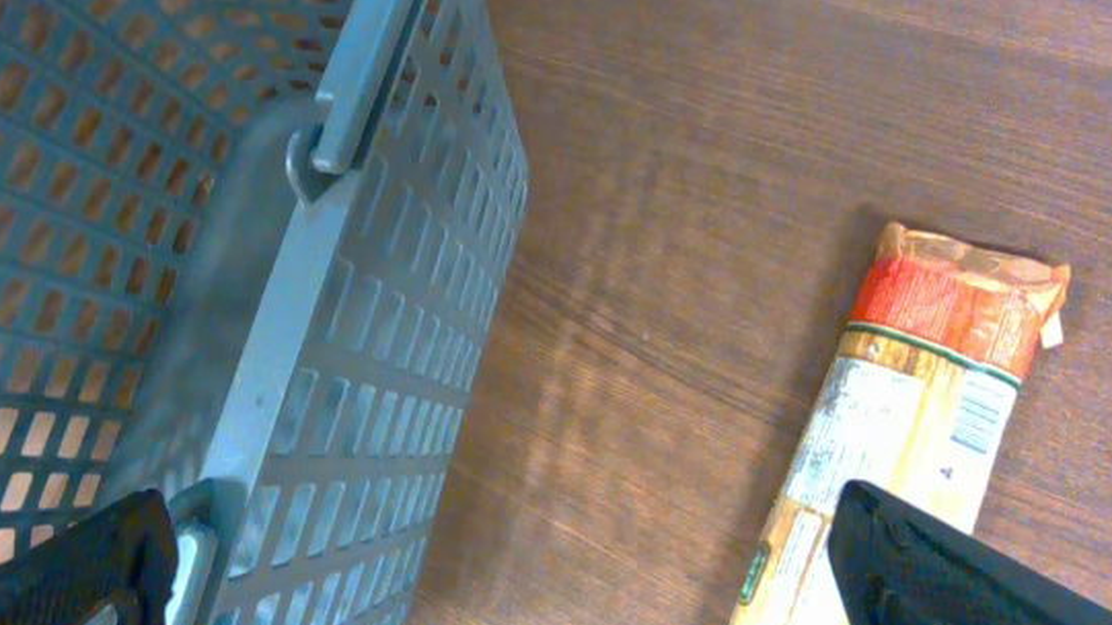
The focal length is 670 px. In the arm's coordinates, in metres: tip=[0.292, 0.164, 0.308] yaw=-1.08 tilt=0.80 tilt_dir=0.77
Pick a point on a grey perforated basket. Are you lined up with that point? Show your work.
Grey perforated basket: at (138, 325)
Going straight down, the gripper lands at: (657, 504)
Error right in the image: about -0.332 m
Error up in the image: about 0.112 m
Image right, in the arm's axes = (cos(yaw), sin(yaw)) = (cos(-1.08), sin(-1.08)) = (0.471, -0.882)
Image up, in the arm's axes = (-sin(yaw), cos(yaw)) = (0.882, 0.471)
Move = error right * image right + error up * image up = -0.332 * (0.471, -0.882) + 0.112 * (0.882, 0.471) = (-0.058, 0.346) m
Target = tip + move = (0.292, 0.164) + (-0.058, 0.346) = (0.234, 0.510) m
Distance to move = sqrt((-0.058)^2 + 0.346^2) = 0.351 m
Lined up (within 0.02 m)? 0.351 >= 0.02, so no
